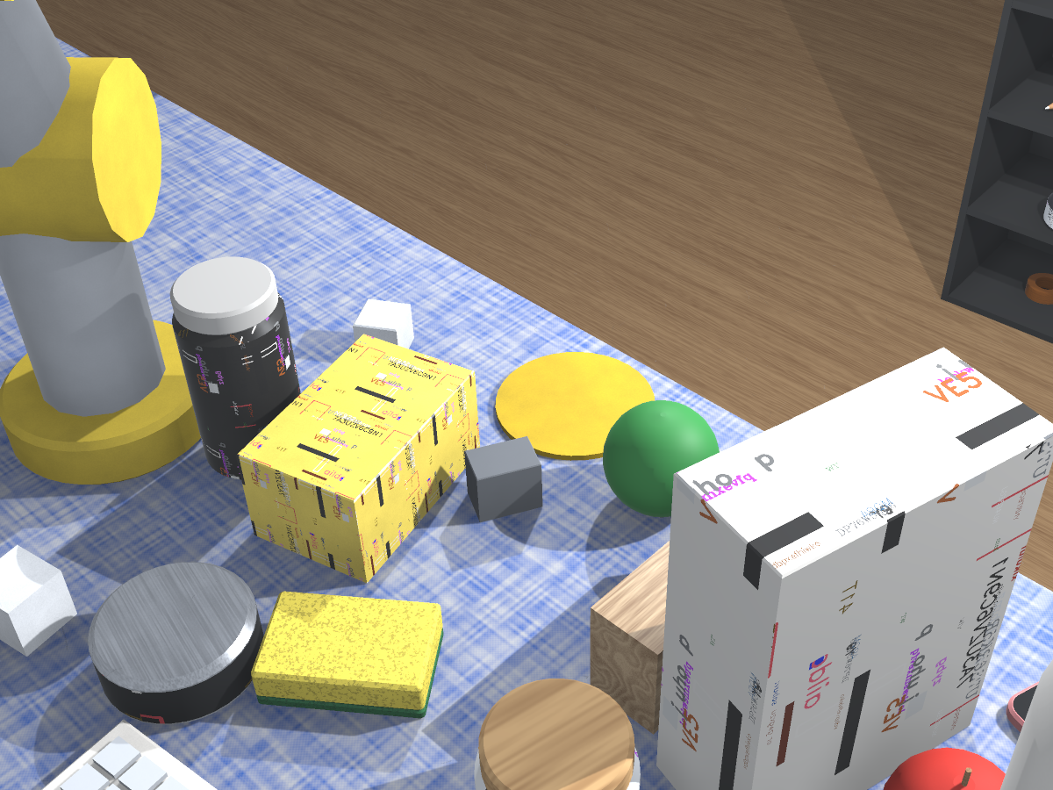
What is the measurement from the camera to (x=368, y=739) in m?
0.65

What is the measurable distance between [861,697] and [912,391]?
0.13 meters

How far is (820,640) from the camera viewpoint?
0.51m

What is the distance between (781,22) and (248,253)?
199.2cm

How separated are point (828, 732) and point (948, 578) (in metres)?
0.08

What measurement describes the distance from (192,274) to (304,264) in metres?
0.23

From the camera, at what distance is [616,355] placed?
0.88m

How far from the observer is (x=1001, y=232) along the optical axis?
2033 millimetres

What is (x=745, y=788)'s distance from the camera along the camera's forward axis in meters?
0.56

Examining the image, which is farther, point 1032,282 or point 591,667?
point 1032,282

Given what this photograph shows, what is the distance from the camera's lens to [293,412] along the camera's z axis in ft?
2.44

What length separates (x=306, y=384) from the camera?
2.838 ft

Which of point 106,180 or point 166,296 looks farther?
point 166,296

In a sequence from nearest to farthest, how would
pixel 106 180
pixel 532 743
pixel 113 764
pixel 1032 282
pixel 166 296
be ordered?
1. pixel 532 743
2. pixel 113 764
3. pixel 106 180
4. pixel 166 296
5. pixel 1032 282

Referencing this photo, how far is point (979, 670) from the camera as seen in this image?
24.16 inches

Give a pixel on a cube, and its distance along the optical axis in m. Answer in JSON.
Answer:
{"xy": [385, 322], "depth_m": 0.863}

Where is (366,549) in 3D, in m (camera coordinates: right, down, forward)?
(-0.087, 0.084, 0.716)

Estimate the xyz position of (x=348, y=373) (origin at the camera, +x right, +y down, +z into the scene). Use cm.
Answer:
(-10.4, -1.3, 77.0)

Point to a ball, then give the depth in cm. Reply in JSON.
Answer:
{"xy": [654, 453], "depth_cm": 71.9}
